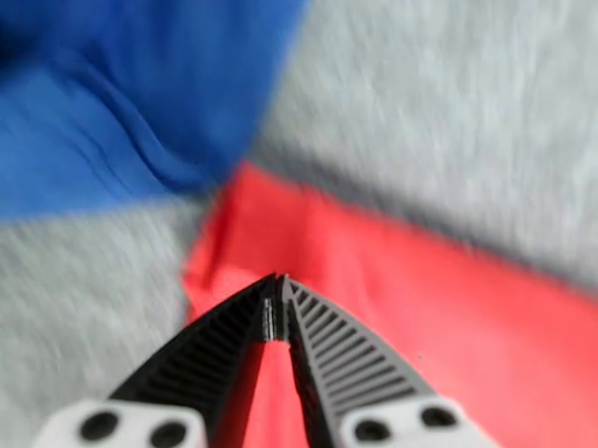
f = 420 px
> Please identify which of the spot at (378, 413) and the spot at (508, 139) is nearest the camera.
the spot at (378, 413)
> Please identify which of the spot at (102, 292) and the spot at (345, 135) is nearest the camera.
the spot at (345, 135)
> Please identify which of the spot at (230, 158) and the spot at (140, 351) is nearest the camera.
the spot at (230, 158)
